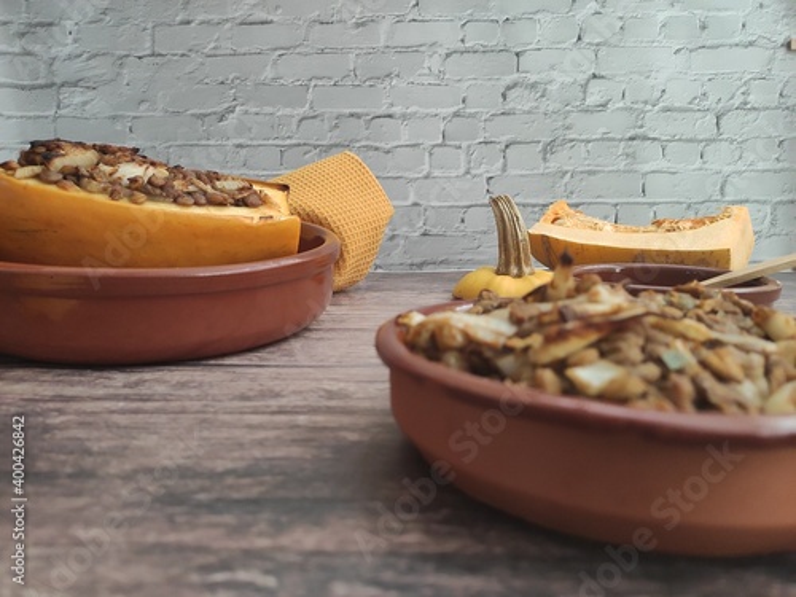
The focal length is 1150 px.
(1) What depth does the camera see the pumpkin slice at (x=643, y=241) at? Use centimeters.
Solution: Approximately 89.0 centimeters.
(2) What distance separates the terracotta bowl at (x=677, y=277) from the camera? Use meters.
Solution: Looks like 0.770 meters.
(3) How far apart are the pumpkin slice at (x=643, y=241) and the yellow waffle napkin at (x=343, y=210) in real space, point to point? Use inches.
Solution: ~9.3 inches
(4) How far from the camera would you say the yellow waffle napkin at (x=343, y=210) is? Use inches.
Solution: Close to 35.6 inches.
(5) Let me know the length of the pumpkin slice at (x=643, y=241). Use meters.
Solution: I'd guess 0.175 meters.
